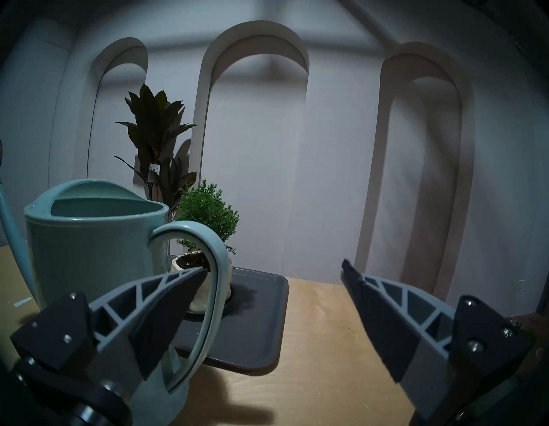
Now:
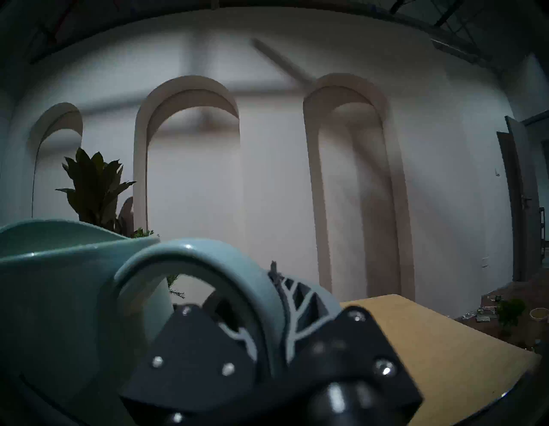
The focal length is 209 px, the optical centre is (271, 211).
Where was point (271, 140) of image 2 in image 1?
[339, 101]
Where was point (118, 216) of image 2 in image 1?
[174, 156]
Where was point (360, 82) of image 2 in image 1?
[446, 58]
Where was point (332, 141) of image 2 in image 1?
[405, 115]
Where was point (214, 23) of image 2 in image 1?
out of view
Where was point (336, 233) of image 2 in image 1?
[385, 214]
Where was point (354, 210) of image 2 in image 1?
[411, 195]
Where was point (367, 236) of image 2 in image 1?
[417, 224]
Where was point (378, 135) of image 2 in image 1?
[455, 120]
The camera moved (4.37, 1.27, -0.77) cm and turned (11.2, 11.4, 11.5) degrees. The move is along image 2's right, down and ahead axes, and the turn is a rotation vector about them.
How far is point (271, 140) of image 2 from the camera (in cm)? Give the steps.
Match in image 1: (339, 101)
Lens distortion: small
Corrected for the turn = (339, 101) rotated by (-11.2, -11.4, -11.5) degrees = (275, 145)
Disparity in y = 145 - 140 = 5 px, too small to triangulate
Depth ≈ 155.1 cm
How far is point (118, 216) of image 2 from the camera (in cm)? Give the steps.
Match in image 1: (174, 156)
Lens distortion: too large to triangulate
Depth ≈ 139.0 cm
